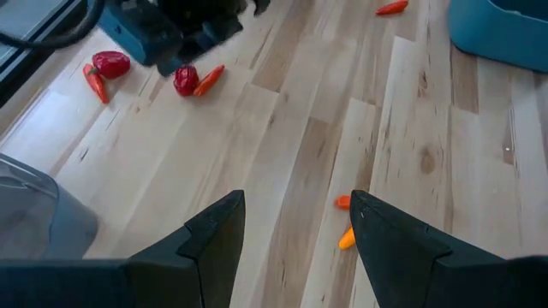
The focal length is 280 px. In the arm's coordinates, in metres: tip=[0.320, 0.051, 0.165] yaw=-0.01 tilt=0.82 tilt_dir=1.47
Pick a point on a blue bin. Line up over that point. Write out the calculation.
Blue bin: pixel (497, 26)
Spot straight below the gripper: (269, 259)
Offset right in the image ≈ 0.300 m
Offset up in the image ≈ 0.292 m
Image right, in the arm's axes = (cos(yaw), sin(yaw)) = (cos(-0.01), sin(-0.01)) = (1.000, -0.010)
Image up, in the arm's axes = (-sin(yaw), cos(yaw)) = (0.010, 1.000)
Move = offset right * image right + offset up * image up = 0.300 * (1.000, -0.010) + 0.292 * (0.010, 1.000) = (0.303, 0.289) m
Goal = tip + move = (0.320, 0.051) + (0.303, 0.289) = (0.623, 0.340) m
Length of the move = sqrt(0.303^2 + 0.289^2) = 0.419 m
Lined up already (within 0.02 m)? 0.419 >= 0.02, so no
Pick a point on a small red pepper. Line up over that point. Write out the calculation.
Small red pepper: pixel (187, 79)
Spot straight below the gripper: (269, 259)
Offset right in the image ≈ -0.099 m
Offset up in the image ≈ 0.190 m
Image right, in the arm's axes = (cos(yaw), sin(yaw)) = (cos(-0.01), sin(-0.01)) = (1.000, -0.010)
Image up, in the arm's axes = (-sin(yaw), cos(yaw)) = (0.010, 1.000)
Move = offset right * image right + offset up * image up = -0.099 * (1.000, -0.010) + 0.190 * (0.010, 1.000) = (-0.097, 0.191) m
Goal = tip + move = (0.320, 0.051) + (-0.097, 0.191) = (0.223, 0.242) m
Length of the move = sqrt((-0.097)^2 + 0.191^2) = 0.214 m
Lined up already (within 0.02 m)? 0.214 >= 0.02, so no
